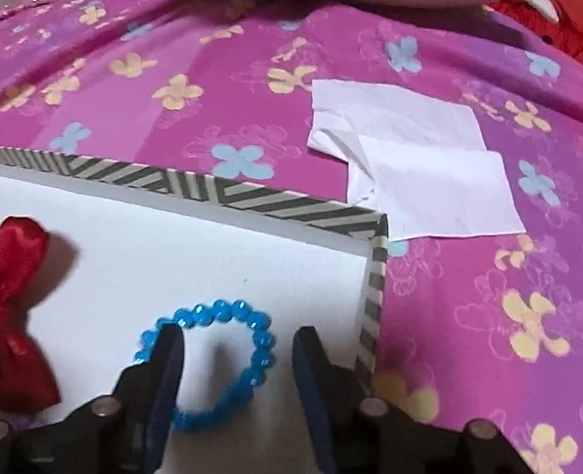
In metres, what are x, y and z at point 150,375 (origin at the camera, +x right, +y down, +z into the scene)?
(-0.036, 0.036, 0.087)

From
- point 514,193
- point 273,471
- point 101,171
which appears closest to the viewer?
point 273,471

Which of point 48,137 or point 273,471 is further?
point 48,137

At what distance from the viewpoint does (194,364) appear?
0.519ft

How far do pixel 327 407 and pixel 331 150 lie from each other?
169 mm

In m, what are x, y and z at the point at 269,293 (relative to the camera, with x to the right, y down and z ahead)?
(-0.010, 0.027, 0.178)

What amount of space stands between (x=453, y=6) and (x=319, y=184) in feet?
0.963

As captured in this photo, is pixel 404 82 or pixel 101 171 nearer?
pixel 101 171

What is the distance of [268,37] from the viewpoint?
325 mm

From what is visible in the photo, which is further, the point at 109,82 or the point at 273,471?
the point at 109,82

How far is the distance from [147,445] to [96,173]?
0.170 meters

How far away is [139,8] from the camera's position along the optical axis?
1.205ft

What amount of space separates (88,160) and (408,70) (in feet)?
0.864

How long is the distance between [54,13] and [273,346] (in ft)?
2.094

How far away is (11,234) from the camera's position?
0.161 meters

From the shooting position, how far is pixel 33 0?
502mm

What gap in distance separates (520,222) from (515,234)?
0.011m

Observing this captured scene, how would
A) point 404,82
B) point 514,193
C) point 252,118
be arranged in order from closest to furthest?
point 514,193 → point 252,118 → point 404,82

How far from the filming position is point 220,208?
187 millimetres

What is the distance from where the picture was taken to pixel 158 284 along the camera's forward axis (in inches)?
7.07

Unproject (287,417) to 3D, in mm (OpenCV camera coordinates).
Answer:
(0, 77, 146)

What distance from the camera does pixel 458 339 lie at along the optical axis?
0.545ft

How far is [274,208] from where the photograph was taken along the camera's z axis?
17.8 cm
